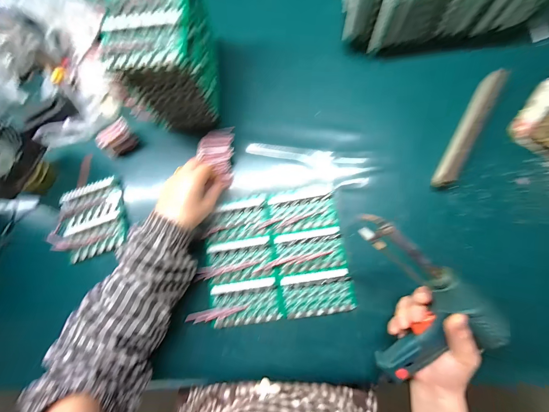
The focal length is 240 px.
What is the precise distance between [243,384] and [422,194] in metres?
0.393

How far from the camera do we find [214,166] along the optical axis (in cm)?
38.6

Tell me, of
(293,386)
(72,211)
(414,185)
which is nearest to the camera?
(293,386)

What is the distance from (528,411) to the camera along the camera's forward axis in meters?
0.913

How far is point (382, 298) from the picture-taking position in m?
0.338

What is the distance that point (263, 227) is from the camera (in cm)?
38.5

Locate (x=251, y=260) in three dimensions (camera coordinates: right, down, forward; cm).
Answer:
(-3.5, 8.4, 37.4)

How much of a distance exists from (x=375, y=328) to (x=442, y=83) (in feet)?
1.393

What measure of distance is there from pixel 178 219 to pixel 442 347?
0.349 meters

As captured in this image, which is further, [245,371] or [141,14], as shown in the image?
[245,371]

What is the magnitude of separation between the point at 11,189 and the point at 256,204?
0.416m

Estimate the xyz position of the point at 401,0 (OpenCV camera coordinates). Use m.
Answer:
(0.184, -0.298, 0.348)

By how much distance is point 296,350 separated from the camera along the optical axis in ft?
1.126

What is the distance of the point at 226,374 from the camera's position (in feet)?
1.196

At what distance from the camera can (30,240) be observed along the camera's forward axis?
1.491 feet

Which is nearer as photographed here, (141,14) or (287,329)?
(141,14)

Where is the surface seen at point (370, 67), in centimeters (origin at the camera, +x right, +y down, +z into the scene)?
(18.8, -27.1, 46.8)

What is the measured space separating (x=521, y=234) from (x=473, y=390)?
1.178m

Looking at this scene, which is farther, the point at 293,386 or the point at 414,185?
the point at 414,185

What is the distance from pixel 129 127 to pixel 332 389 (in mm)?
539

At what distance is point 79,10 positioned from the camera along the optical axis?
443mm

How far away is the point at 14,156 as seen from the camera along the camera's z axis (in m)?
0.395

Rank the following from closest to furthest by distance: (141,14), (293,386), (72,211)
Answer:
(141,14) < (293,386) < (72,211)
